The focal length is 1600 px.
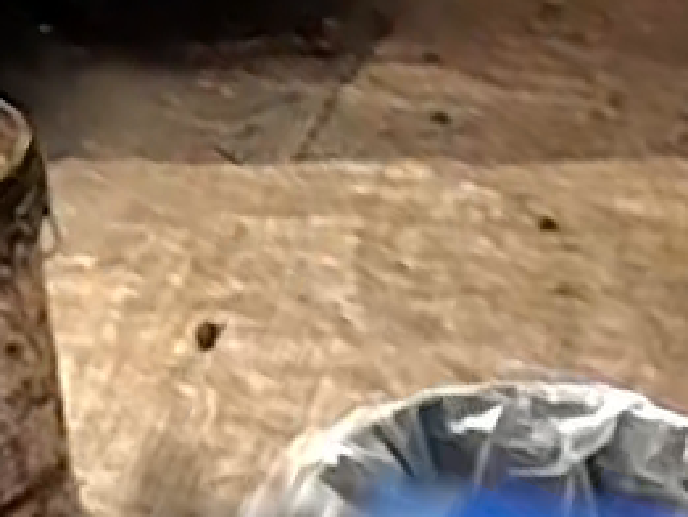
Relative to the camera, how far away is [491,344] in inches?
53.56

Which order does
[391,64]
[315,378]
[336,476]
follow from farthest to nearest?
[391,64], [315,378], [336,476]

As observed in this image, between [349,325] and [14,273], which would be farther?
[349,325]

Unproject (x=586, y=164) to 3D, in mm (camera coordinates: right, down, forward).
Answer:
(233, -90, 1548)

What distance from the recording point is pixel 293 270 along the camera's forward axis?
4.892 ft

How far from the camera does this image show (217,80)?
5.849ft

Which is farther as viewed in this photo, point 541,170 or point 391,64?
point 391,64

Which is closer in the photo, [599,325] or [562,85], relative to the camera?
[599,325]

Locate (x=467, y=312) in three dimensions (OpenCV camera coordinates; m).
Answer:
(0.108, 0.047, 1.402)

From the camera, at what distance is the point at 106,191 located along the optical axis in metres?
1.67

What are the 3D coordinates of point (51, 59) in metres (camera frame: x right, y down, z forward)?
(-0.341, -0.232, 1.860)

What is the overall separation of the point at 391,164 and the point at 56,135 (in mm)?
409

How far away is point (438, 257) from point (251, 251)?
7.14 inches

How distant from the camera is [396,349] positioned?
1.38 meters

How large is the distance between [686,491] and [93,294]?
66.0 cm

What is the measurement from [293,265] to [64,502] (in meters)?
0.43

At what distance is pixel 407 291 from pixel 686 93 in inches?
15.23

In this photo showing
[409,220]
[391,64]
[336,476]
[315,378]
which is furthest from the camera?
[391,64]

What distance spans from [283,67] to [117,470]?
656 mm

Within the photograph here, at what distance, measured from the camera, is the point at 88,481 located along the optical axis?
1271 millimetres

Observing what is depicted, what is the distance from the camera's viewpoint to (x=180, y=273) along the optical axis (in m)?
1.51

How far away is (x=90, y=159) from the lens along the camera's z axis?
1.74 metres

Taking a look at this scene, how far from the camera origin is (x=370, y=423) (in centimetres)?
105.0
